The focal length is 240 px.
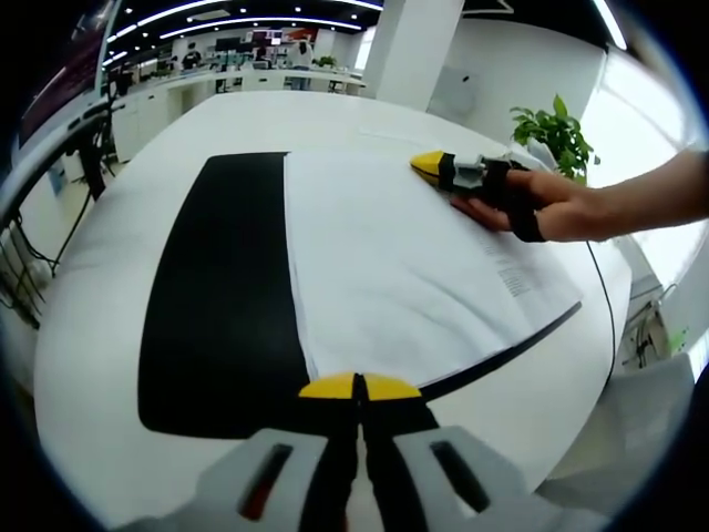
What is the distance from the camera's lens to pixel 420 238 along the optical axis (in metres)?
0.210

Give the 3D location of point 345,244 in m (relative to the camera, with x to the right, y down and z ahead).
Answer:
(-0.010, -0.018, 0.187)

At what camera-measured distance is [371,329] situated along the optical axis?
5.55 inches

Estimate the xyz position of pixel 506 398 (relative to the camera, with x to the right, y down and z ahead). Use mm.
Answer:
(111, 98, 126)

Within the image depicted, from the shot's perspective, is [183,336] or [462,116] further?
[462,116]

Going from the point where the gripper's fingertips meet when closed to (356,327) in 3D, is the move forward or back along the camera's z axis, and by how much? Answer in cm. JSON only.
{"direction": "forward", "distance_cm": 2.4}

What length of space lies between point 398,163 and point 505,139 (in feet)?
8.988

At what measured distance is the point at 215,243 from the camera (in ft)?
0.528

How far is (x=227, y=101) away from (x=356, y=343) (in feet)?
2.602

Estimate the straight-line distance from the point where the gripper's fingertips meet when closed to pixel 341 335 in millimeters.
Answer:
29

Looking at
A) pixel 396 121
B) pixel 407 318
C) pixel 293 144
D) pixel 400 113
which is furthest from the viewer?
pixel 400 113

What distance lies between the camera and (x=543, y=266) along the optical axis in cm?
23.6

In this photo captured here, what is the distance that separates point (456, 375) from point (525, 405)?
7.6 cm

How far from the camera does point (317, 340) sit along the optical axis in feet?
0.425

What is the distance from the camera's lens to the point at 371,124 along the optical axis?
48.4 centimetres

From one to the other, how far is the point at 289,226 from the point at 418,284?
11.4 centimetres

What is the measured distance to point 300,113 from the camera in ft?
1.505

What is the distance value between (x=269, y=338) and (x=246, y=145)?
30.0 centimetres

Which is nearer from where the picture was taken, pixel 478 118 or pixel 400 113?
pixel 400 113

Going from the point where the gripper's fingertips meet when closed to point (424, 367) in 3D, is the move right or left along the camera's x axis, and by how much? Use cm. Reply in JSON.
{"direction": "right", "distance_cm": 3.8}

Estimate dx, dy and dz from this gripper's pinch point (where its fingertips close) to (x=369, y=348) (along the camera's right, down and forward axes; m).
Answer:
(0.004, -0.010, 0.017)

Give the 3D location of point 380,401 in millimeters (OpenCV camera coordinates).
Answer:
(10, 56, 84)

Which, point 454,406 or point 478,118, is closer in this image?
point 454,406

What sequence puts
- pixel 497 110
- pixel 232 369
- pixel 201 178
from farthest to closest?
pixel 497 110
pixel 201 178
pixel 232 369

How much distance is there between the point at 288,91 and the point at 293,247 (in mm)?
882

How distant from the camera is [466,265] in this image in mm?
198

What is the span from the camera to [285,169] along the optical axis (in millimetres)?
253
